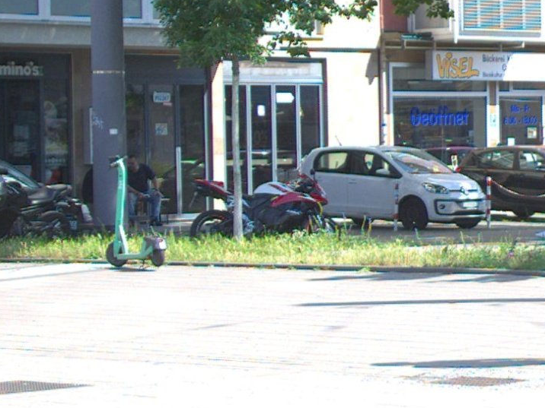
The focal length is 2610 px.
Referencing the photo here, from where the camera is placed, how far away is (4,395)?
50.5ft

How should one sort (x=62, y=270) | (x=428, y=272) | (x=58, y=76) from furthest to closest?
(x=58, y=76) > (x=62, y=270) > (x=428, y=272)

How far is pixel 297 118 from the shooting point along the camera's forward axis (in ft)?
165

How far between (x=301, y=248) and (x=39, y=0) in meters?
16.3

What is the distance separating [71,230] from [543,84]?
31750 millimetres

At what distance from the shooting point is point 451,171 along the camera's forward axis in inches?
1784

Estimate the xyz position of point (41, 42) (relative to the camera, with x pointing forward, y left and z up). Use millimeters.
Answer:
(45544, 3998, 2778)

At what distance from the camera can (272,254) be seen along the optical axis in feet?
89.7

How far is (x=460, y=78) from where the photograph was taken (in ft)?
202

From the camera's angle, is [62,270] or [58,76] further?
[58,76]

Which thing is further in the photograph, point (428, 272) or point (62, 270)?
point (62, 270)

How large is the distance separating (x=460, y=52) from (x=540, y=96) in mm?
8842

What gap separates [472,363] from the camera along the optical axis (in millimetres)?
17629

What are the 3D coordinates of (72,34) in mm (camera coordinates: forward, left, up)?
(44275, 3360, 2844)

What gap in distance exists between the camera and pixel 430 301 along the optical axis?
2221 centimetres

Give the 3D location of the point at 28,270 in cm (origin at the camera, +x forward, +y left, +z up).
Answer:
(2707, 251, -68)

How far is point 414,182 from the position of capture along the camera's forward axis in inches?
1776

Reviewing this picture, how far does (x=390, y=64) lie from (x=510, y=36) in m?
3.61

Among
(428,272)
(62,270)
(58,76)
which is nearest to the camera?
(428,272)

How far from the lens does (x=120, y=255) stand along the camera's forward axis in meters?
28.5

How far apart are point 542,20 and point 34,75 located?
12109 mm

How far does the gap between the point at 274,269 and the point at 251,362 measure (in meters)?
7.69

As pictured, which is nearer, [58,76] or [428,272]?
[428,272]
